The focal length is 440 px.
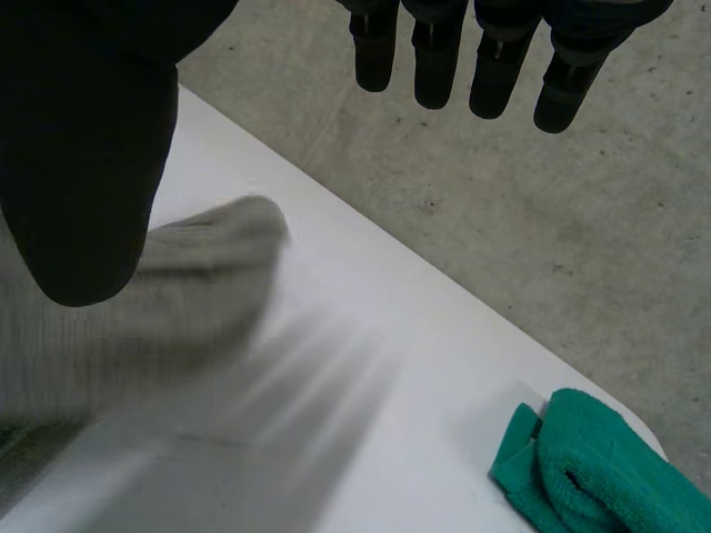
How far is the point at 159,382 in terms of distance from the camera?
0.238 m

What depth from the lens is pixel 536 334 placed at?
65.3 cm

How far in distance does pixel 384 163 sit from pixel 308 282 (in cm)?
32.5

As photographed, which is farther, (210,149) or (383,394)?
(210,149)

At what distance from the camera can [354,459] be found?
26.7cm

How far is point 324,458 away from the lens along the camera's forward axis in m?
0.256

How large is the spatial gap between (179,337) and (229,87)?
0.586 m

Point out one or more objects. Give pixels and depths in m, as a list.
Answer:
- towel (168, 301): 0.291 m

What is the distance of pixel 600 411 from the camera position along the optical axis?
0.406 meters

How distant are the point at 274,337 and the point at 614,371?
0.540 metres

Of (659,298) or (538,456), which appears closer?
(538,456)

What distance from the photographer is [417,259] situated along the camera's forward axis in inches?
26.20

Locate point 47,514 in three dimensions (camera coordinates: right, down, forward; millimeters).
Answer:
(-115, 95, 164)

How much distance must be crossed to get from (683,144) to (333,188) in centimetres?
47.4

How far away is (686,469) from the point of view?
2.028 feet

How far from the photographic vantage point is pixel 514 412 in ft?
1.372

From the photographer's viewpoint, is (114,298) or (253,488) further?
(114,298)

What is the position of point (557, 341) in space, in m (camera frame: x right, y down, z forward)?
(0.304, 0.116, 0.644)
